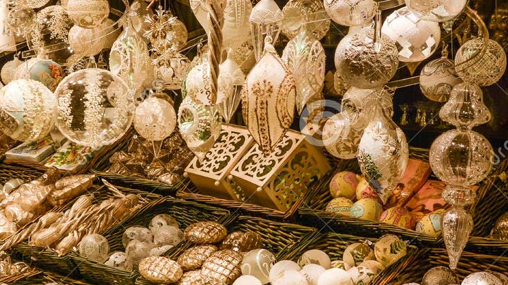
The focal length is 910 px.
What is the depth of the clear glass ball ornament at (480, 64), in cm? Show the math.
Edges: (454, 61), (507, 61)
True size ≈ 10.9 cm
Apparent size = 507 - 454 = 53 px
Depth = focal length * true size / apparent size = 910 * 10.9 / 53 = 187.2 cm
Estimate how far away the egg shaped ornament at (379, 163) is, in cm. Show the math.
Edges: (383, 115), (383, 201)
True size ≈ 17.4 cm
Apparent size = 201 - 115 = 86 px
Depth = focal length * true size / apparent size = 910 * 17.4 / 86 = 184.1 cm
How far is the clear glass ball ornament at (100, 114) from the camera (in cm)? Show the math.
Edges: (95, 68), (95, 150)
True size ≈ 17.5 cm
Apparent size = 150 - 68 = 82 px
Depth = focal length * true size / apparent size = 910 * 17.5 / 82 = 194.2 cm
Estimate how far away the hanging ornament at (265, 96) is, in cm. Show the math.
Edges: (267, 40), (267, 152)
True size ≈ 21.7 cm
Apparent size = 152 - 40 = 112 px
Depth = focal length * true size / apparent size = 910 * 21.7 / 112 = 176.3 cm
